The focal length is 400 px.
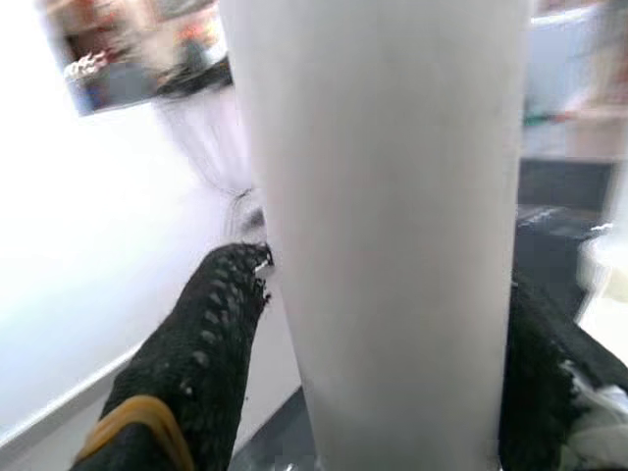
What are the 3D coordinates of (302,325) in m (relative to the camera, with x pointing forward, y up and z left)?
(0.065, -0.016, 0.002)

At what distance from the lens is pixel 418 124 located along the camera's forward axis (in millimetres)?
47

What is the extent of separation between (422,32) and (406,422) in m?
0.055

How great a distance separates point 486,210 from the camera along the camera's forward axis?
5.2 cm

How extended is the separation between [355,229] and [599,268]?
1.320 ft

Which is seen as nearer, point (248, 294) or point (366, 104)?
point (366, 104)

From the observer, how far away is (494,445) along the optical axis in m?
0.068

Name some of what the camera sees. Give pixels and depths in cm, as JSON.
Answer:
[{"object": "leg", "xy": [378, 196], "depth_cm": 5.2}]

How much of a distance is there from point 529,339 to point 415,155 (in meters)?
0.039

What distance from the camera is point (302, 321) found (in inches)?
2.53

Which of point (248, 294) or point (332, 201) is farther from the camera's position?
point (248, 294)

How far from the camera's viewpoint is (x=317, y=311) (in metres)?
0.060

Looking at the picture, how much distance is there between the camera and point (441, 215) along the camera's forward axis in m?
0.051

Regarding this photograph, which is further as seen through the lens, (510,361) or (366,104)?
(510,361)

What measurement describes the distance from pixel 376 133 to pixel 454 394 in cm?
4.1

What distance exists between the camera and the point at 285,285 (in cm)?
6.4

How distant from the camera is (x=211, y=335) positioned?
0.208ft

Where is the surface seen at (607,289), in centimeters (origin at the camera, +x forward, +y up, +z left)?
(34.7, -5.3, -25.8)
